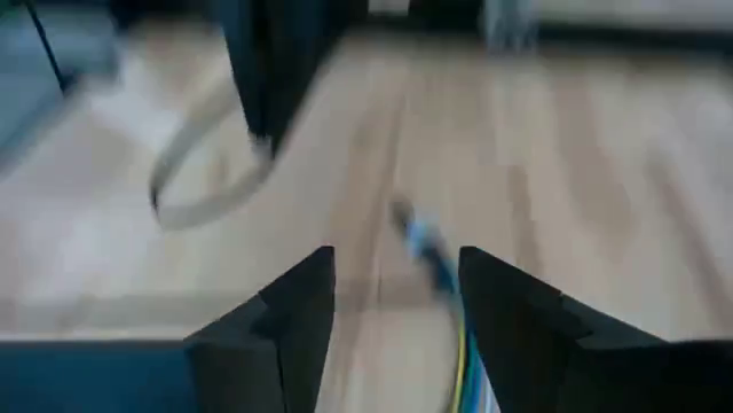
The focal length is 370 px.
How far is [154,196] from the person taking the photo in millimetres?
288

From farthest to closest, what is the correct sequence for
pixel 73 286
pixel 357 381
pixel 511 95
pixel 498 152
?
pixel 511 95 → pixel 498 152 → pixel 73 286 → pixel 357 381

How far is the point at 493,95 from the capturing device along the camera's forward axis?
0.371m

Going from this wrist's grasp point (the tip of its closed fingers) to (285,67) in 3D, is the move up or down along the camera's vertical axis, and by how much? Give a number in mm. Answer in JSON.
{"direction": "up", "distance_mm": 71}

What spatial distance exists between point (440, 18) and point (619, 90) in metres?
0.201

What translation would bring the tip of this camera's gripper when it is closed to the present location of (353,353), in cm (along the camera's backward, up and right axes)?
(-10.0, -6.5, -1.7)

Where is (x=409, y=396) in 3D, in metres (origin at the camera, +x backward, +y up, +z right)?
(-0.195, -0.100, 0.024)

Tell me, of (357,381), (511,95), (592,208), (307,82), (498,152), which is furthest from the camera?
(511,95)

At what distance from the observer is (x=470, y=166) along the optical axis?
1.004 ft

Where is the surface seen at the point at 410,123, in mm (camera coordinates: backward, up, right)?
(-344, 76, 43)

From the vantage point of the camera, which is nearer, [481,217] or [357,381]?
[357,381]

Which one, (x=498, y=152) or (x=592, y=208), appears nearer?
(x=592, y=208)

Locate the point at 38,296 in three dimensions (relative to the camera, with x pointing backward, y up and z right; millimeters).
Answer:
(-235, -58, -207)

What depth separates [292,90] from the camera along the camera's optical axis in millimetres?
149

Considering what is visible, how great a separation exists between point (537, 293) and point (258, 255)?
0.680 ft

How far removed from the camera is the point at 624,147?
0.319 m

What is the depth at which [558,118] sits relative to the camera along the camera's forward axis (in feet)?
1.137

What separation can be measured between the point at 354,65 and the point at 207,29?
0.669ft

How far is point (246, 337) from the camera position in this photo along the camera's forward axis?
0.191ft

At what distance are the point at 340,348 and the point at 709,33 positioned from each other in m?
0.511

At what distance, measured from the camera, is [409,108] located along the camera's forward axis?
35.9 cm

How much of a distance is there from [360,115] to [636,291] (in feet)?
0.834

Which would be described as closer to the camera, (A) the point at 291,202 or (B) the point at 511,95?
(A) the point at 291,202

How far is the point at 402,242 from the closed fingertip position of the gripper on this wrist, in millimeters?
150

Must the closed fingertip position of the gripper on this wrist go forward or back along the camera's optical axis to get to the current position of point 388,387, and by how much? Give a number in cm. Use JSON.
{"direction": "forward", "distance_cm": 8.9}

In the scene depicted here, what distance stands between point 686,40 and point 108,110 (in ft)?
1.993

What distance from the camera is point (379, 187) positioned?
11.50 inches
